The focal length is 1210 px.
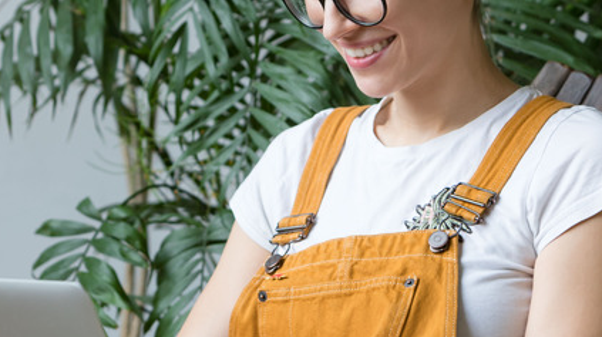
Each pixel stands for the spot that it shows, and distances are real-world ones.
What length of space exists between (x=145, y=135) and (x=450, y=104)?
0.94 m

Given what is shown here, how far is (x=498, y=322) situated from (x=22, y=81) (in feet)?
3.45

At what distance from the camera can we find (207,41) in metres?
1.75

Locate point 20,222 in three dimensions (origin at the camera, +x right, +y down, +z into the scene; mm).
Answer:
(-633, 123, 2686)

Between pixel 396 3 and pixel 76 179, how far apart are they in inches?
64.3

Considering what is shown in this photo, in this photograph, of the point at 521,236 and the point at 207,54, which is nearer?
the point at 521,236

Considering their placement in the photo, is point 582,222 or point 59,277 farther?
point 59,277

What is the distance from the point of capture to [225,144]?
1.89 meters

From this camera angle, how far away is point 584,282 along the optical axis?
3.60 feet

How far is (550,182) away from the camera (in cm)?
116

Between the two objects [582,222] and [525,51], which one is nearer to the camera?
[582,222]

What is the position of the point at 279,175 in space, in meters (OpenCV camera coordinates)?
(-0.03, 0.01, 1.40)

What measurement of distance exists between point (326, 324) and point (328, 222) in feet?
0.43

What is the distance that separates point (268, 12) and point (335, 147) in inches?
21.1

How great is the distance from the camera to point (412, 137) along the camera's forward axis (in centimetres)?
132

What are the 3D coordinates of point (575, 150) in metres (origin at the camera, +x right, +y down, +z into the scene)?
(0.26, -0.02, 1.17)

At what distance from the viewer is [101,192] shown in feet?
8.91

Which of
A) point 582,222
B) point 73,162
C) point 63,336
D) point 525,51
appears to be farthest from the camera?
point 73,162

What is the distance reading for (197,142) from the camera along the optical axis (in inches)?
69.5

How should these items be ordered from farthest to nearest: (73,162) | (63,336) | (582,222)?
(73,162), (582,222), (63,336)

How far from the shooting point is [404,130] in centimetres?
133

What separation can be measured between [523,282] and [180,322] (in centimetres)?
72

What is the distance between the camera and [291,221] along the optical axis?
133cm
